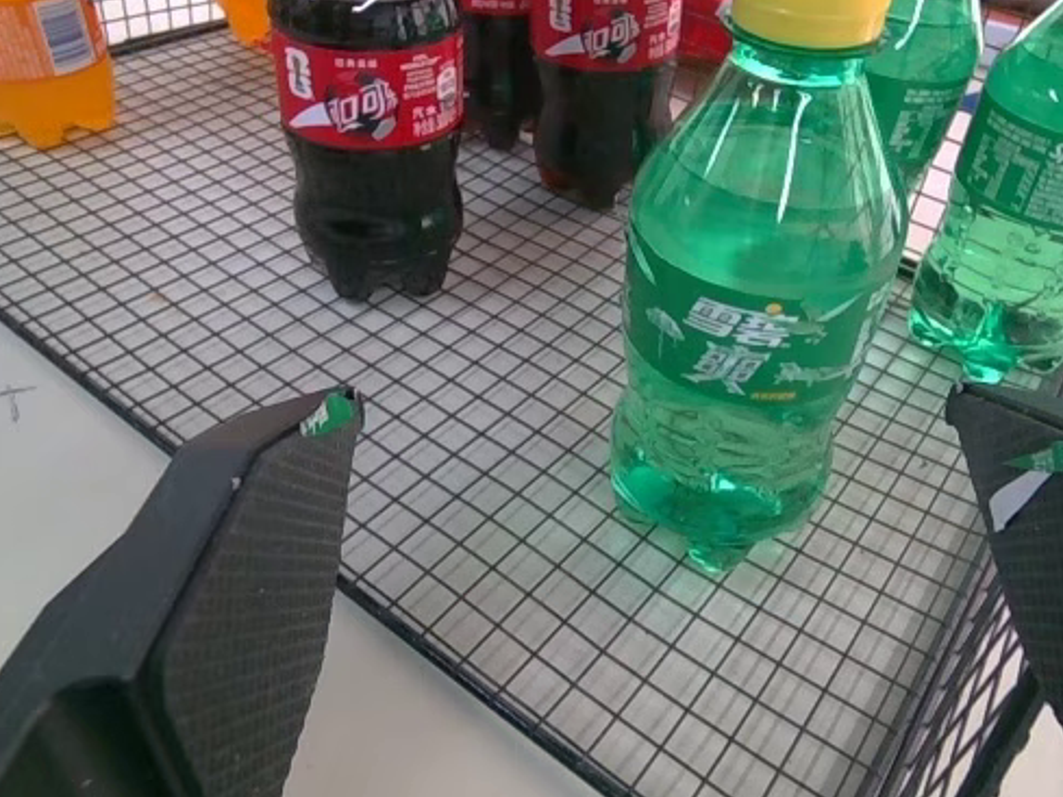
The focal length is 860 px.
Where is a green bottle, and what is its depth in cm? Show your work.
Pixel: (757, 279)
Opposite edges: (632, 209), (889, 283)
Size in pixels = sqrt((889 - 632)^2 + (283 - 209)^2) = 267 px
Physical size: about 6.0 cm
Depth = focal length * physical size / size in pixels = 860 * 6.0 / 267 = 19.3 cm
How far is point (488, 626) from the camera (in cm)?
22.9
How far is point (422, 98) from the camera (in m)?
0.280
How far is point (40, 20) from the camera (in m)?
0.349
